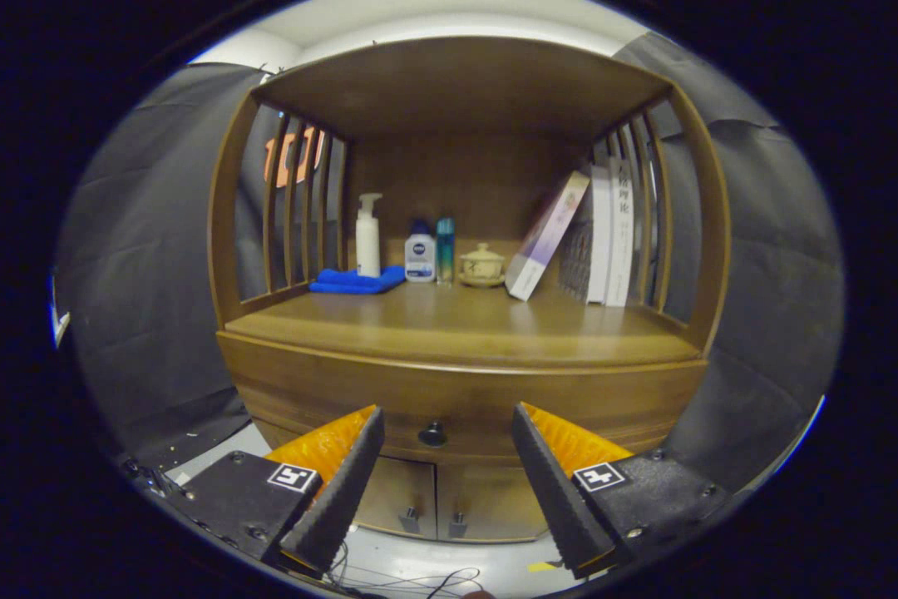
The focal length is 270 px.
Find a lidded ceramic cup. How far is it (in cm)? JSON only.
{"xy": [482, 264], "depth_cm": 45.3}
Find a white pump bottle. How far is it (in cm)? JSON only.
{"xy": [367, 236], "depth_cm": 47.6}
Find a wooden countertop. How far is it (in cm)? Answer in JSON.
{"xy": [462, 324], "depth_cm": 28.6}
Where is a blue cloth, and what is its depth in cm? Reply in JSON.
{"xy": [355, 281], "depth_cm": 42.4}
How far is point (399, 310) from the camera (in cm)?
33.0
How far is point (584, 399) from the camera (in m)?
0.190
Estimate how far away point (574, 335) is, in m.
0.247
